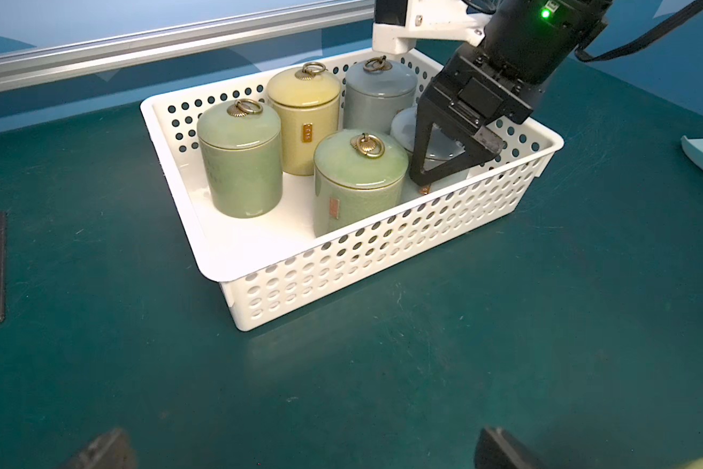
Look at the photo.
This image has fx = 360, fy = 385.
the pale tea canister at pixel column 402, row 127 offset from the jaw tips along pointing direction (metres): 0.259
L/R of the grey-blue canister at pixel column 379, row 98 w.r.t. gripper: right
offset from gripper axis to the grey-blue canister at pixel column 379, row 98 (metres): right by 0.078, up by 0.035
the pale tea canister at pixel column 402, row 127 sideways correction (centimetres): right by 8.6
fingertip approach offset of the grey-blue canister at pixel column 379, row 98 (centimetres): 33.3
